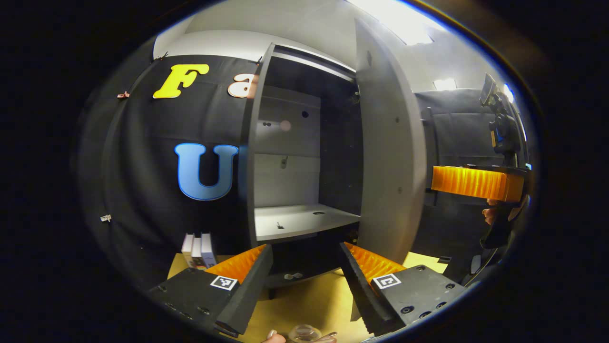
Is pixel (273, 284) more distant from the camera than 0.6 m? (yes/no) No.
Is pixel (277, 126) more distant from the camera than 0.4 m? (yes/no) Yes.
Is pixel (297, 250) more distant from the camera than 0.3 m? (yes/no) Yes.
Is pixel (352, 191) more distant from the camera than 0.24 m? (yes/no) Yes.
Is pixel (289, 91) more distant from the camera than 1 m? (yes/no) No.
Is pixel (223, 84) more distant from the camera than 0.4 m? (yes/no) Yes.
